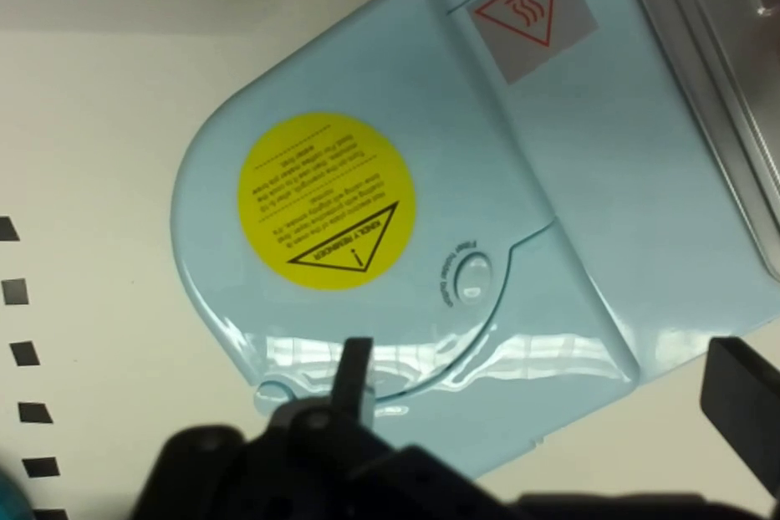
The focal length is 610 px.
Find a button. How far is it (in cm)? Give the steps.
Pixel: (476, 271)
Edge pixels: (473, 254), (473, 303)
Size in the image = 303 - 254 = 49 px
True size ≈ 1.9 cm
Distance from the camera = focal length · true size / size in the image = 610 · 1.9 / 49 = 23.7 cm
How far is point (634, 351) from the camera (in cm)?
23.8
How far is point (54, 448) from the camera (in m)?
0.49
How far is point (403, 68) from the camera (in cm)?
20.6
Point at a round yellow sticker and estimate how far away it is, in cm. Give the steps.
Pixel: (323, 189)
Edge pixels: (237, 201), (415, 201)
Size in the image = 415 - 237 = 178 px
True size ≈ 6.4 cm
Distance from the camera = focal length · true size / size in the image = 610 · 6.4 / 178 = 21.9 cm
